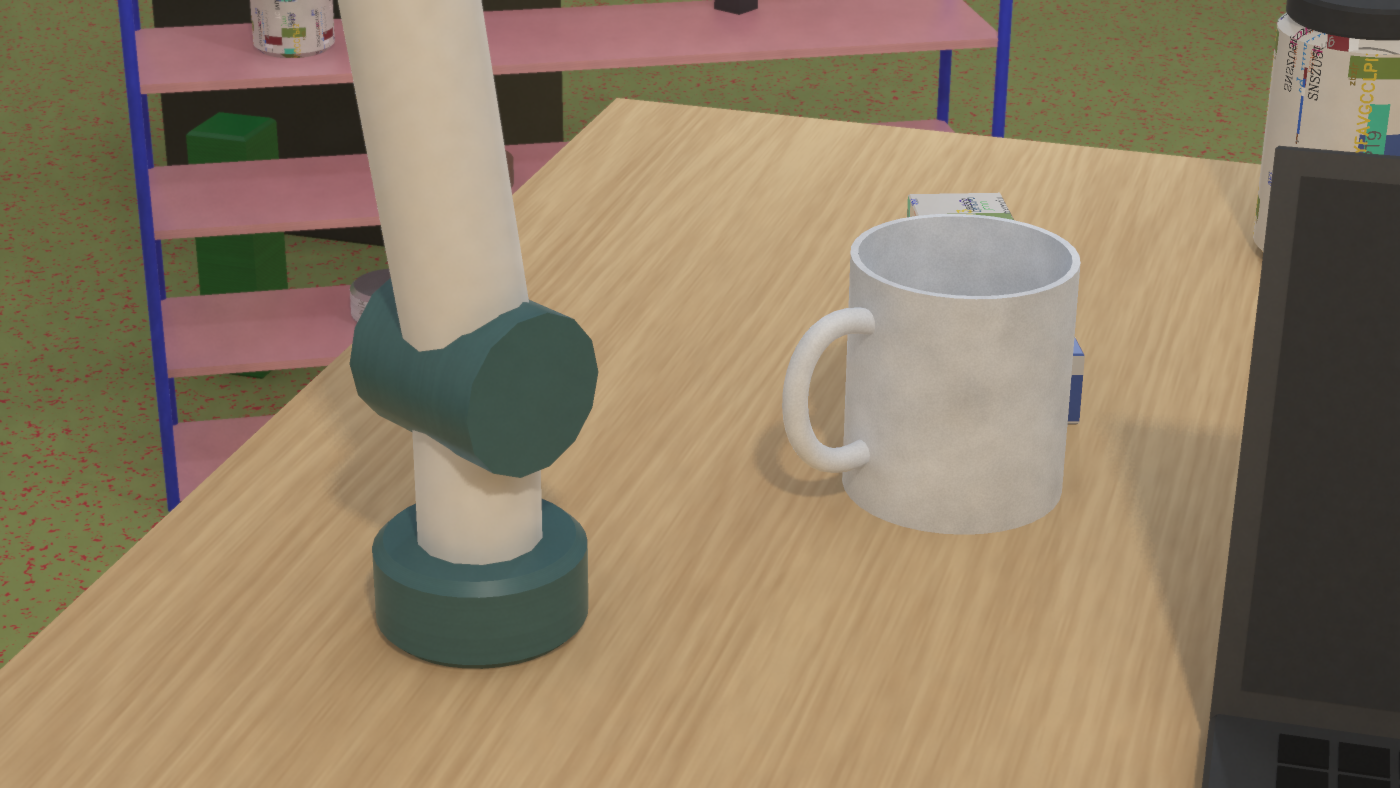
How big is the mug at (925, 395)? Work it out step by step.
Actual size ≈ 13.1 cm
Endpoints: (915, 529), (940, 214)
Size in the image = √((940 − 915)² + (529 − 214)²) = 316 px
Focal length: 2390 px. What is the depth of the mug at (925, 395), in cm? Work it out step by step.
Depth = focal length × actual size / size in the image = 2390 × 13.1 / 316 = 99.1 cm
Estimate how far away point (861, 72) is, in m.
3.580
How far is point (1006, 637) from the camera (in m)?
0.861
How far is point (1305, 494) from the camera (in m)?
0.780
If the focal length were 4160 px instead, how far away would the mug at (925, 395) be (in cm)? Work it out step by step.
Depth = focal length × actual size / size in the image = 4160 × 13.1 / 316 = 172.5 cm
